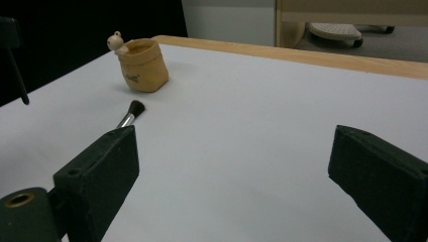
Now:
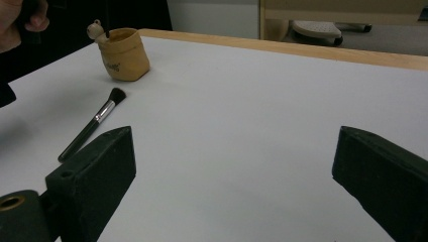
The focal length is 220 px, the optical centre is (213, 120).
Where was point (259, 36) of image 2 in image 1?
[275, 41]
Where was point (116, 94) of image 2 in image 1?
[135, 107]
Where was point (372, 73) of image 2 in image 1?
[409, 85]
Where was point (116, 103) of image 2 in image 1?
[135, 116]
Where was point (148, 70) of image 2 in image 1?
[167, 80]
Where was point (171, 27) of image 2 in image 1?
[186, 33]
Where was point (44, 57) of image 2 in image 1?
[64, 64]
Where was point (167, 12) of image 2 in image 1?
[181, 17]
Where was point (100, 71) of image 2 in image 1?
[119, 80]
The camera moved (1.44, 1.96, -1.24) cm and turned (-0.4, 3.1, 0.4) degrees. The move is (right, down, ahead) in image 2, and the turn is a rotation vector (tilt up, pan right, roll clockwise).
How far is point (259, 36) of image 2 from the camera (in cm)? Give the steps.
In image 1: (275, 41)
Lens distortion: small
Without the rotation = (275, 41) rotated by (0.4, -3.1, -0.4) degrees = (262, 40)
Disparity in y = 40 - 36 = 4 px, too small to triangulate
Depth: about 151.1 cm
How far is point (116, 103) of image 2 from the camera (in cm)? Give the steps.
In image 1: (135, 116)
Lens distortion: small
Without the rotation = (135, 116) rotated by (0.4, -3.1, -0.4) degrees = (121, 115)
Disparity in y = 115 - 103 = 12 px
Pixels from centre = 115 - 120 = -5 px
Depth = (focal length * move down - pixels from centre * move ahead) / disparity = (220 * 1.96 - (-5) * (-1.24)) / 12 = (431.2 - 6.2) / 12 = 425 / 12 = 35.4 cm
